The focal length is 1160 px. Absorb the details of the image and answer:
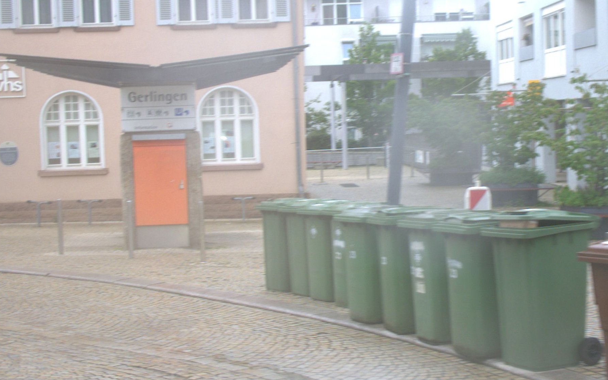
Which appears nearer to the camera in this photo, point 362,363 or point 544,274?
point 544,274

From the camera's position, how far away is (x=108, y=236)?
81.7ft

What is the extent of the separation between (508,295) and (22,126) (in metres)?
23.4

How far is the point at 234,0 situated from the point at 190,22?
4.26ft

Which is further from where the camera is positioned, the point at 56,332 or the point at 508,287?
the point at 56,332

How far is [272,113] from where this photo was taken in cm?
3024

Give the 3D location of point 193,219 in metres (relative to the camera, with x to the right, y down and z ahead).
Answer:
(-1.91, 0.51, 20.09)

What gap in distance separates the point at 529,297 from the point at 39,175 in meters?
23.4

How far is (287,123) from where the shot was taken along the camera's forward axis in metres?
30.3

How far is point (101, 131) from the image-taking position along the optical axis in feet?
99.8

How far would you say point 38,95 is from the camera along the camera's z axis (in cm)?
2978

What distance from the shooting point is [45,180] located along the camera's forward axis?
30.0 metres

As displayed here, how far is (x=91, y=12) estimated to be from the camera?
2986 centimetres

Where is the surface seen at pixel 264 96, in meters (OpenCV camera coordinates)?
(-1.03, -2.43, 30.18)

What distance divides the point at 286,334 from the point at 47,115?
20.2 m

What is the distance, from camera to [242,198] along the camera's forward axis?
30.2m

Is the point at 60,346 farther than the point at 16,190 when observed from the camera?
No

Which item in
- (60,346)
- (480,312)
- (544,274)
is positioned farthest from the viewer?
(60,346)

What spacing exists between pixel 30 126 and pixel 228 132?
5.08m

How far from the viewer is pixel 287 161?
30.4m

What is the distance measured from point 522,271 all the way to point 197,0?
23.3 m

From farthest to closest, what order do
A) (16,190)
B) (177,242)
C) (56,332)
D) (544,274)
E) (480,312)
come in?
(16,190), (177,242), (56,332), (480,312), (544,274)

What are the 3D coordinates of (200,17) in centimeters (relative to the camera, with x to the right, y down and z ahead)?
(-271, -448, 3029)
